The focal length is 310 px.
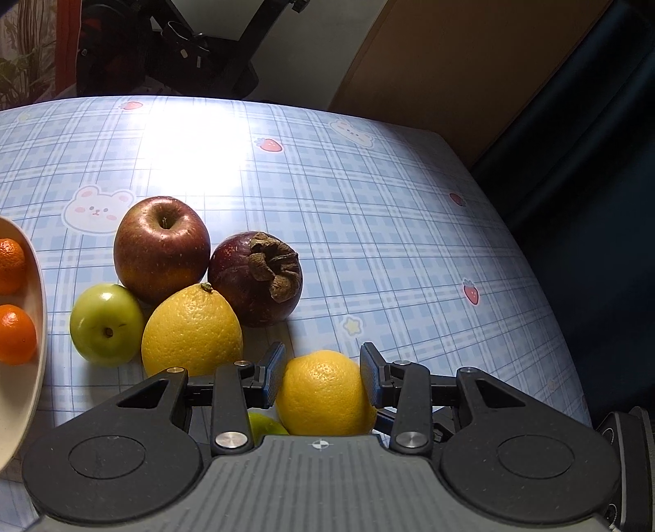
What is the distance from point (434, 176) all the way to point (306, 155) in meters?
0.20

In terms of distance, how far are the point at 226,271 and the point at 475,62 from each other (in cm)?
53.4

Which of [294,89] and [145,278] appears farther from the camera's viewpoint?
[294,89]

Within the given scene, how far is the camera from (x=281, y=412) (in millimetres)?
141

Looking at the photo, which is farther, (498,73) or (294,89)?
(294,89)

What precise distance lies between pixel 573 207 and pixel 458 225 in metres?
0.25

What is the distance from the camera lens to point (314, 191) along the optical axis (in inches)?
11.43

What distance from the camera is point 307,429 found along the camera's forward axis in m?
0.13

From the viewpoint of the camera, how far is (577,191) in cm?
37.0

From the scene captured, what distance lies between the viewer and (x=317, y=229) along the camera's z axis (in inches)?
10.50

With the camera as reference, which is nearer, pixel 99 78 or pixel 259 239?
pixel 259 239

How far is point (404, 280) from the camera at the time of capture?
0.903 feet

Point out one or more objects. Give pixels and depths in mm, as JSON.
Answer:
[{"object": "dark purple mangosteen", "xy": [256, 278], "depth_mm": 162}, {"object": "red apple", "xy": [161, 249], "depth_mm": 146}, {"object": "green apple", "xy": [105, 323], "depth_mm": 125}]

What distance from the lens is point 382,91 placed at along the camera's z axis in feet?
1.53

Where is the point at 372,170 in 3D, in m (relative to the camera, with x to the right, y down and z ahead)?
(0.060, -0.128, 0.347)

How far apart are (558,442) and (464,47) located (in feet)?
1.85

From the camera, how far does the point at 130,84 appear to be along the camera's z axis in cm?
73.9

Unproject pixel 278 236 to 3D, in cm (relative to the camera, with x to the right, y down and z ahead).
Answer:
(-3.5, -3.4, 24.7)
